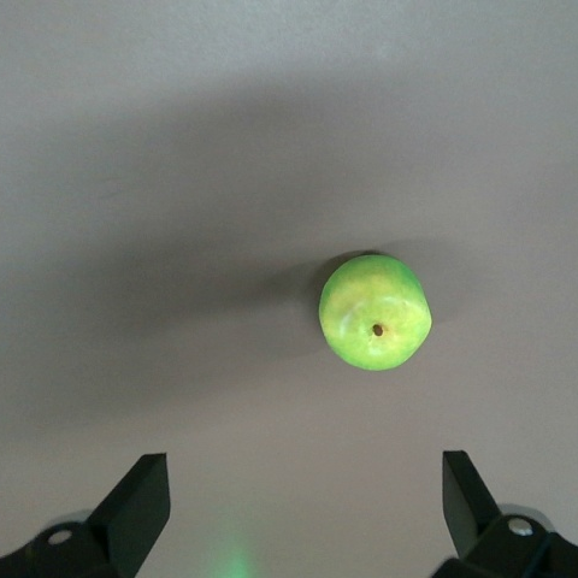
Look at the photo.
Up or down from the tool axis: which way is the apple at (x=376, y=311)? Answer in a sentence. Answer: For pointing at the apple at (x=376, y=311), the required vertical shift in the gripper's own frame is up.
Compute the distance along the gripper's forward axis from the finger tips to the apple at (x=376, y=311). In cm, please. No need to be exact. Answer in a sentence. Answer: The gripper's remaining advance to be level with the apple at (x=376, y=311) is 16 centimeters.
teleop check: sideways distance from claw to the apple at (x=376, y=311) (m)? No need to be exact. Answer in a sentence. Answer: To be in line with the apple at (x=376, y=311), the fingertips should slide 0.04 meters right.
